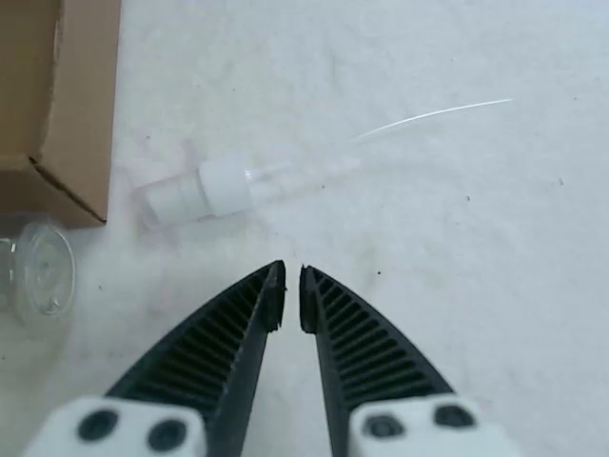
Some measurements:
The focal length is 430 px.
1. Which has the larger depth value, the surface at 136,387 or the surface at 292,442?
the surface at 292,442
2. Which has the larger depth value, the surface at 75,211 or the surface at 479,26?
the surface at 479,26
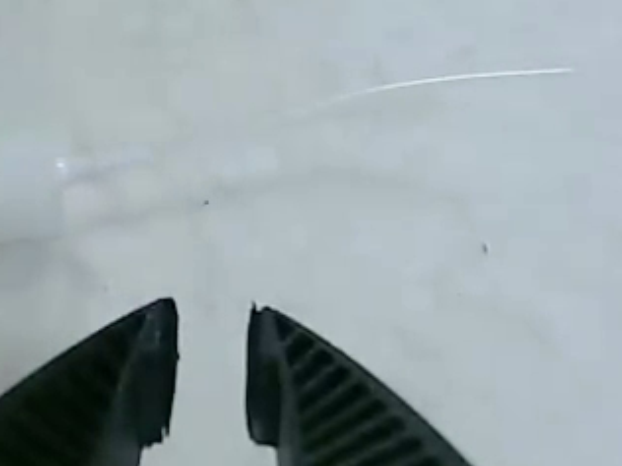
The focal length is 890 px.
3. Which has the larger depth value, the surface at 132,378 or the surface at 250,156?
the surface at 250,156
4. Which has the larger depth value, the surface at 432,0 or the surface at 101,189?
the surface at 432,0
